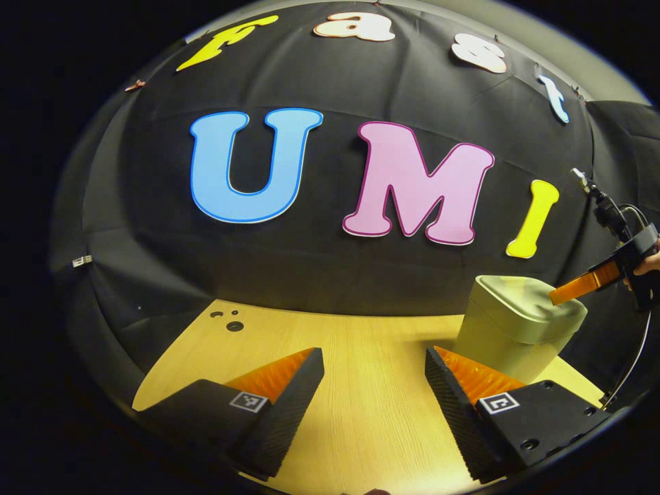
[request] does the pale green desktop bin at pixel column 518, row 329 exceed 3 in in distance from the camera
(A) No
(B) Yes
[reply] (B)
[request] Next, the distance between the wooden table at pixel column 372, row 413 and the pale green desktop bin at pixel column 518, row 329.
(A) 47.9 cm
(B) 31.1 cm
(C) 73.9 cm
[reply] (B)
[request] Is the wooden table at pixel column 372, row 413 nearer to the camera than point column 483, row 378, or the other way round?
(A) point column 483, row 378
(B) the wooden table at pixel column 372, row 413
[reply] (A)
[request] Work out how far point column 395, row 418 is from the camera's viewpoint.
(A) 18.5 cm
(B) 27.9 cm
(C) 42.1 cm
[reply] (B)
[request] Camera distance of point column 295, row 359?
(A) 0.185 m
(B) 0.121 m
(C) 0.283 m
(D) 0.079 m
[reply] (B)
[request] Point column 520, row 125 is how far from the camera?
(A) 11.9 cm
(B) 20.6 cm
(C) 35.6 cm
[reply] (C)
